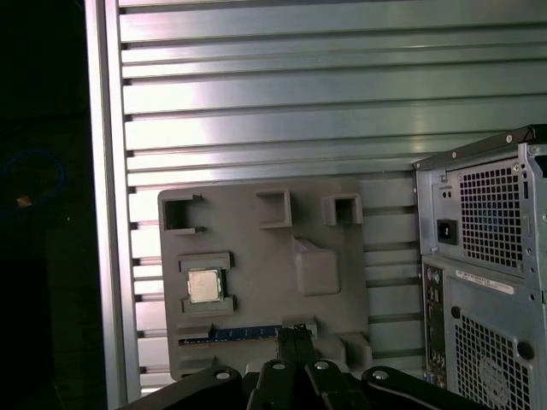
Between the tray @ (257, 283) and the point at (467, 336), the greater distance from the camera belongs to the tray @ (257, 283).
The distance separating the tray @ (257, 283) and the cpu @ (203, 286) is roughly 5.7 cm.
Seen from the camera, the point at (158, 288) lies at a depth of 37.2 cm.
The Euclidean distance from the memory stick @ (232, 336) to the point at (210, 189) measures 15.7 cm.
The memory stick @ (232, 336) appears at a camera distance of 35.0 cm.
From the point at (360, 84) to the point at (350, 332) it is 27.5 cm.
The camera sees the cpu @ (203, 286) at a depth of 35.3 cm.
